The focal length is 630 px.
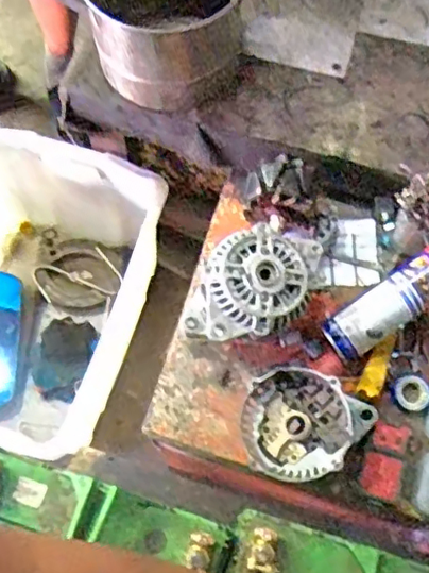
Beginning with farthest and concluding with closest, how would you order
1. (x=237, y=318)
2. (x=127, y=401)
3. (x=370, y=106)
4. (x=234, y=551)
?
(x=127, y=401) → (x=370, y=106) → (x=237, y=318) → (x=234, y=551)

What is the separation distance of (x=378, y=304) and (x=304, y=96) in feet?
1.19

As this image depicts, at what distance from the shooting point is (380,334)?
84.4cm

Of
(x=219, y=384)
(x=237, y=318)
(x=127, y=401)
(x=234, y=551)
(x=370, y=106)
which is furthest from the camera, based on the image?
(x=127, y=401)

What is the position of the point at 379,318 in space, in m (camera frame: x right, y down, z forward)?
(0.222, 0.043, 0.838)

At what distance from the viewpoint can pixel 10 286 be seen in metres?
1.45

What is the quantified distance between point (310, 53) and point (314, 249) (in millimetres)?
375

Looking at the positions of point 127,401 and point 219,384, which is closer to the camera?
point 219,384

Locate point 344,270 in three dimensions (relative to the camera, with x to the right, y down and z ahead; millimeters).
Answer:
(198, -24, 951)

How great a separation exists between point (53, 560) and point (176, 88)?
73.7 cm

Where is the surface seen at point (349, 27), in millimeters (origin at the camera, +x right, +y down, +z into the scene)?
(225, -428, 1045)

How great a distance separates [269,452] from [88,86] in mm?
628

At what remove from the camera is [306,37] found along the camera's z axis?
3.445 feet

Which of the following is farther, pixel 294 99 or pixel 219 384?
pixel 294 99

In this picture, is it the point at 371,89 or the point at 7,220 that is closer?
the point at 371,89

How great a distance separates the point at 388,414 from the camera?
0.86 metres

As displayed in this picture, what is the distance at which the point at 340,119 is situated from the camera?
0.97 meters

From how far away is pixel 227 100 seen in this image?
3.190ft

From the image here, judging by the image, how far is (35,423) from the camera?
1317 mm

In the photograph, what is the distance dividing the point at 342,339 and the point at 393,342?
3.20 inches

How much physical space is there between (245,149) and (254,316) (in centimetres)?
31.8

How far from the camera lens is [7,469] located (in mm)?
713

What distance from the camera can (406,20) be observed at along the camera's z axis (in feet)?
3.40
